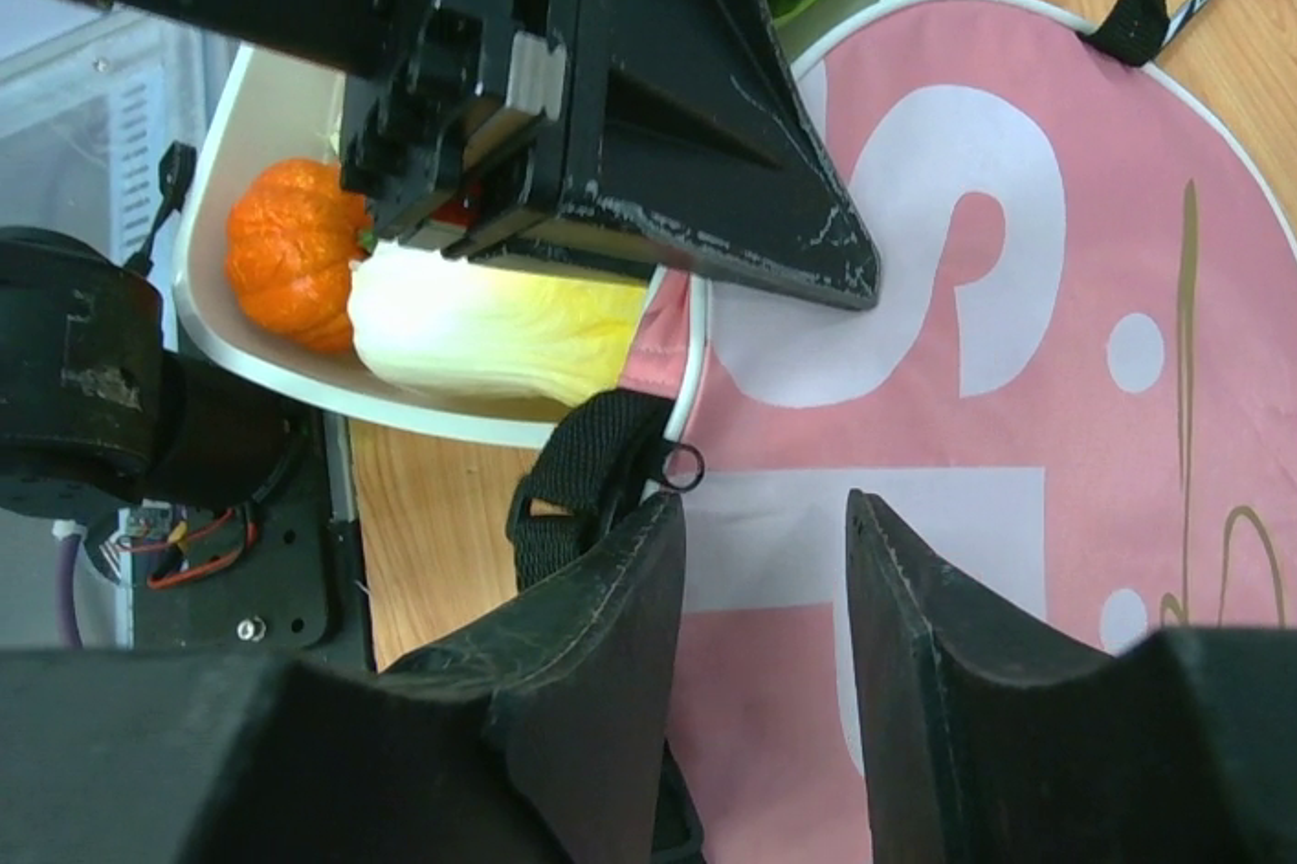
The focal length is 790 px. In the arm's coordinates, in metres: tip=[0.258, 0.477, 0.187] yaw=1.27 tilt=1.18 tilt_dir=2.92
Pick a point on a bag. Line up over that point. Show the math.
Bag: at (1074, 397)
Spot straight below the gripper: (749, 525)
Offset right in the picture ≈ 0.075 m
Offset up in the picture ≈ 0.038 m
Picture right, in the arm's axes = (cos(yaw), sin(yaw)) = (cos(1.27), sin(1.27)) = (0.296, 0.955)
Picture up, in the arm's axes = (-sin(yaw), cos(yaw)) = (-0.955, 0.296)
Move = offset right · picture right + offset up · picture up = 0.075 · (0.296, 0.955) + 0.038 · (-0.955, 0.296) = (-0.014, 0.083) m
Goal = tip + move = (0.258, 0.477) + (-0.014, 0.083) = (0.244, 0.560) m
Length of the move = √((-0.014)² + 0.083²) = 0.084 m
Lined up before moving (within 0.02 m)? 0.084 ≥ 0.02, so no
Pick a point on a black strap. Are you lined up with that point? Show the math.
Black strap: at (1127, 37)
Spot straight below the gripper: (749, 525)
Offset right in the picture ≈ 0.097 m
Offset up in the picture ≈ 0.133 m
Picture right, in the arm's axes = (cos(yaw), sin(yaw)) = (cos(1.27), sin(1.27)) = (0.296, 0.955)
Picture up, in the arm's axes = (-sin(yaw), cos(yaw)) = (-0.955, 0.296)
Move = offset right · picture right + offset up · picture up = 0.097 · (0.296, 0.955) + 0.133 · (-0.955, 0.296) = (-0.098, 0.132) m
Goal = tip + move = (0.258, 0.477) + (-0.098, 0.132) = (0.160, 0.609) m
Length of the move = √((-0.098)² + 0.132²) = 0.164 m
Lined up (within 0.02 m)? 0.164 ≥ 0.02, so no
